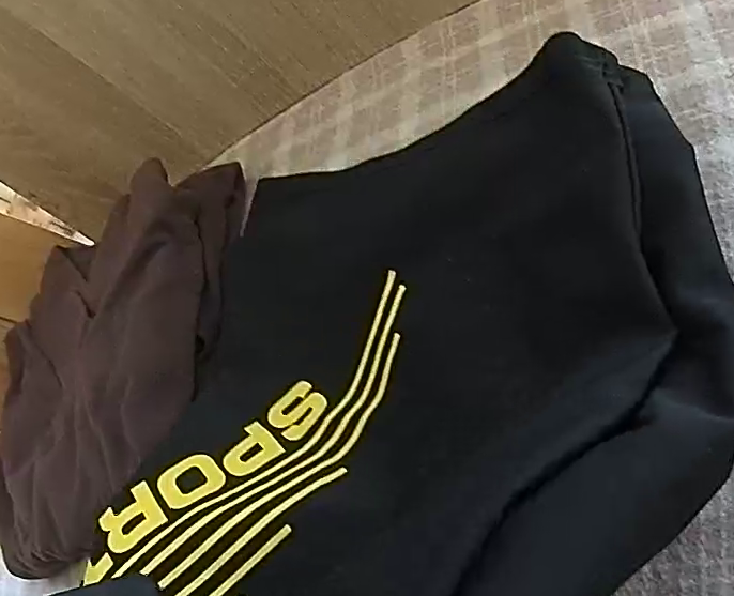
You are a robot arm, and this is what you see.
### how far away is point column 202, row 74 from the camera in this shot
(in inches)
14.1 inches

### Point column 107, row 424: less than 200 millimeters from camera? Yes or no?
no

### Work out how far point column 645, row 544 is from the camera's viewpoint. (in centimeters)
12.1 centimeters

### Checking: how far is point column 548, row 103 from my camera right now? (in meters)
0.215 meters

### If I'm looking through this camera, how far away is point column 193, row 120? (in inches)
15.2 inches

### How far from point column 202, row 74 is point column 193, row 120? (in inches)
1.4 inches

